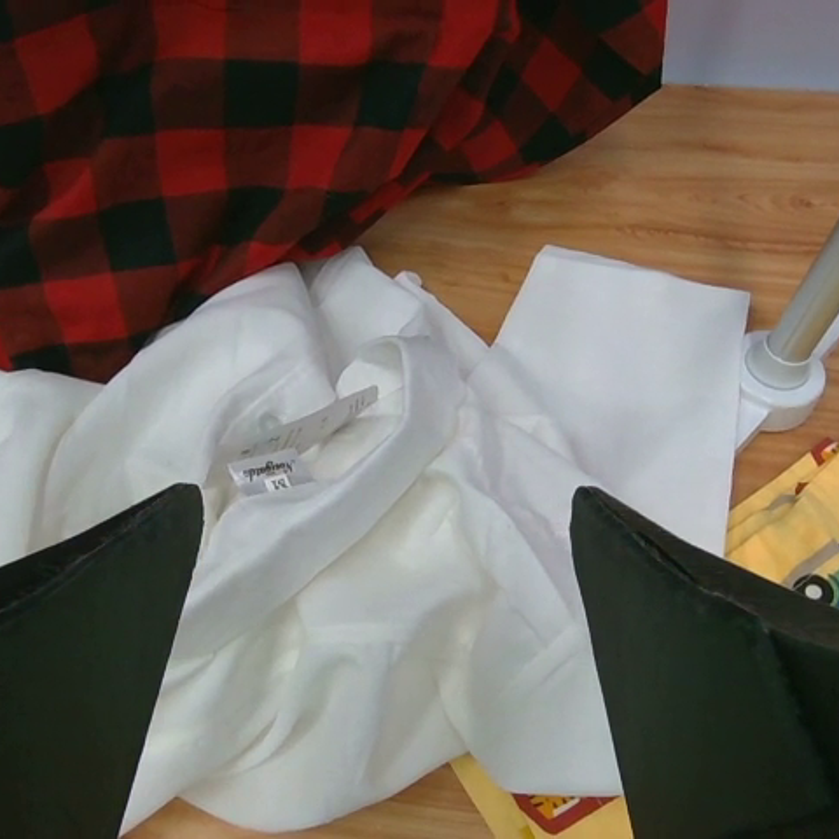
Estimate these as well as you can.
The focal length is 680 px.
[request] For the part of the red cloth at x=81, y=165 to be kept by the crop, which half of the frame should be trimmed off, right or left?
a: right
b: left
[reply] a
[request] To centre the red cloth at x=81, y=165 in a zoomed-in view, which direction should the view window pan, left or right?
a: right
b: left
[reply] b
